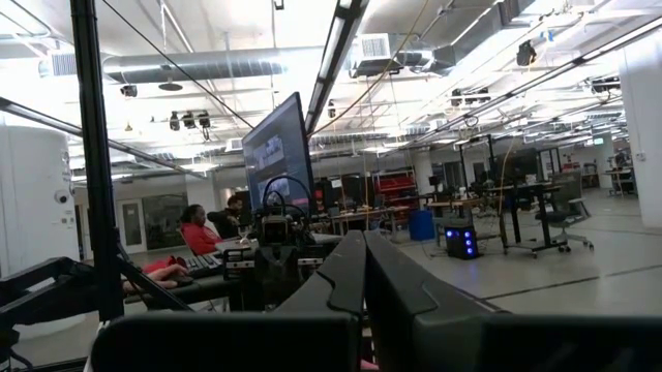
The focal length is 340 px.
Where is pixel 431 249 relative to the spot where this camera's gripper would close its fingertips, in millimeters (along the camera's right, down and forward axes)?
(1695, 1025, 5646)

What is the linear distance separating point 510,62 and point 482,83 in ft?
1.96

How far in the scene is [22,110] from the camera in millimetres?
3692

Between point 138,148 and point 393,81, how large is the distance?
422.3cm

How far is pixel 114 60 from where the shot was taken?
342.5 cm

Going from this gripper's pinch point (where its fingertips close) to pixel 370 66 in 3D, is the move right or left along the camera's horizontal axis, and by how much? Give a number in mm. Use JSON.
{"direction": "right", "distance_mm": 448}

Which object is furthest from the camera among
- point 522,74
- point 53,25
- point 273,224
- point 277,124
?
point 522,74

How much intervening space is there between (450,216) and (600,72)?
3235 mm

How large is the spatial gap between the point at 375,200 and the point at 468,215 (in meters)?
1.55

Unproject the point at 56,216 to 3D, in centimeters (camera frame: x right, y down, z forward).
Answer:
(-300.2, 30.5, 364.4)

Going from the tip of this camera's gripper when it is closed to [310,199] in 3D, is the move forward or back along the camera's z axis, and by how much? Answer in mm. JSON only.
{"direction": "forward", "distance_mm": 1029}

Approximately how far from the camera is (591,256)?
13.883ft

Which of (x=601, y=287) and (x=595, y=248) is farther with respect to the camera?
(x=595, y=248)

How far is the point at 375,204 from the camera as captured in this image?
5.98 meters

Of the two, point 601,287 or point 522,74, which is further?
point 522,74

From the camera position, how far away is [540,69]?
200.23 inches

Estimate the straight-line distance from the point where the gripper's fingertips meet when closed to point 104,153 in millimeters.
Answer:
768

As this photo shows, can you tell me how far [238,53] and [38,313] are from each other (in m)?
3.36

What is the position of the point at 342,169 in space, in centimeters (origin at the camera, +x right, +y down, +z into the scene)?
(19.0, -32.0, 586.1)

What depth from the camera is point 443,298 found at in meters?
0.06

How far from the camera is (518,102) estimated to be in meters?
5.73

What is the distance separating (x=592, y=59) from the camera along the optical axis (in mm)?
4358

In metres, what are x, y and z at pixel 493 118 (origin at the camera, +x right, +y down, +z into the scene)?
(2.794, -1.211, 5.796)

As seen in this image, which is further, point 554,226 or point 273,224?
point 554,226

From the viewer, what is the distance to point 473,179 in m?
5.89

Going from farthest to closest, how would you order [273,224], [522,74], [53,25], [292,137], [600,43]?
[522,74], [600,43], [53,25], [292,137], [273,224]

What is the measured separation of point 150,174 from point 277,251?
571.5 centimetres
